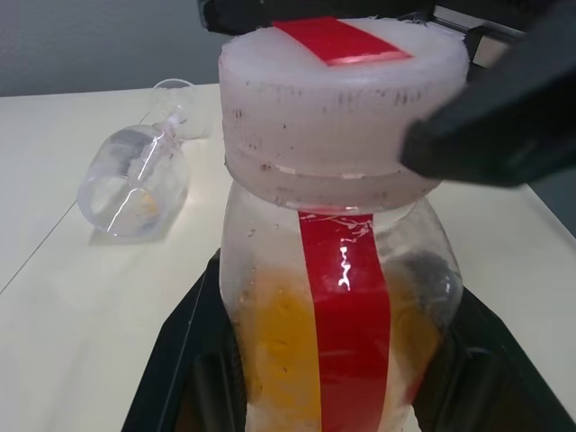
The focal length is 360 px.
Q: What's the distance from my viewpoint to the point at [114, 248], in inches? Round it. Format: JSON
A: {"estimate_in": 11}
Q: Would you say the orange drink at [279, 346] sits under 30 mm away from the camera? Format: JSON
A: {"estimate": false}
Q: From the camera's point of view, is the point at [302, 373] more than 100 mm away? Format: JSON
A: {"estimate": false}
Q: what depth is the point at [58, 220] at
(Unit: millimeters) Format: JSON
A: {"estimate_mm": 303}
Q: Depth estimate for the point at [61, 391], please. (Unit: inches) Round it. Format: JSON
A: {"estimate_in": 7}
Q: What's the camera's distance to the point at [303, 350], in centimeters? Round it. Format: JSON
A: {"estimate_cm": 6}
